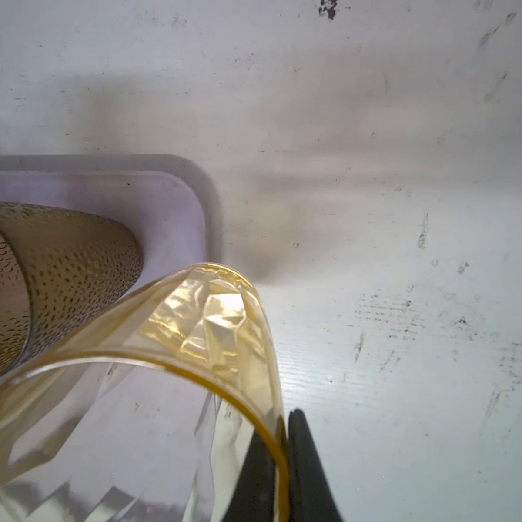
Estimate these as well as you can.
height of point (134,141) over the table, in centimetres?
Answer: 0.0 cm
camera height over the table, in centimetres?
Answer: 20.0 cm
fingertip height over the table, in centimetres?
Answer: 11.6 cm
